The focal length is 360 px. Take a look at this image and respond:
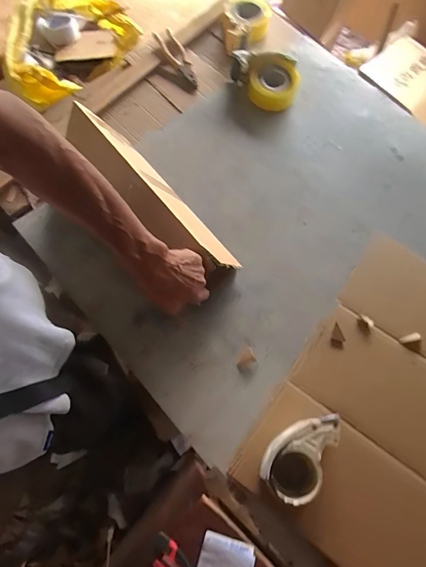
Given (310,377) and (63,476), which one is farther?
(63,476)

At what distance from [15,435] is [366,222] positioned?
0.78 meters

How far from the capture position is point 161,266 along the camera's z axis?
0.52 meters

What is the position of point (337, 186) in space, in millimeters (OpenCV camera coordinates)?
(294, -230, 850)

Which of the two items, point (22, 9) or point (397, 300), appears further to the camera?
point (22, 9)

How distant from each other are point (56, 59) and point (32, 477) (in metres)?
1.35

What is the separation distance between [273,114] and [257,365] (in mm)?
638

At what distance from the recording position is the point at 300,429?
0.60 m

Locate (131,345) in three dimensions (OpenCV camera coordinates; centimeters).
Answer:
(-16.1, 12.3, 70.6)

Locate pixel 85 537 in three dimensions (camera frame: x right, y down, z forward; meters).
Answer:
(-0.438, 0.872, 1.229)

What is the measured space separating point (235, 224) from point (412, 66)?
145.3 cm

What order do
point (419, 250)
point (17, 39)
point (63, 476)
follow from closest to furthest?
point (419, 250), point (17, 39), point (63, 476)

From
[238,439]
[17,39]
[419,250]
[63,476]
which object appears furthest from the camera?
[63,476]

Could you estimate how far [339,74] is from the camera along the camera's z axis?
966 millimetres

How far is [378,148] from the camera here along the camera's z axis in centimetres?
88.7

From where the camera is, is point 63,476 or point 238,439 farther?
point 63,476

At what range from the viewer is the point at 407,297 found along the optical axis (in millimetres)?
817

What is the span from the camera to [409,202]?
816mm

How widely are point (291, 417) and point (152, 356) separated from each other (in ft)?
0.94

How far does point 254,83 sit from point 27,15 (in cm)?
68.3

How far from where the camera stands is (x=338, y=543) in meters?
0.59

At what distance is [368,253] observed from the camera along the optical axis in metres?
0.83

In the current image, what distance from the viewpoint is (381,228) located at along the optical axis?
0.81 m
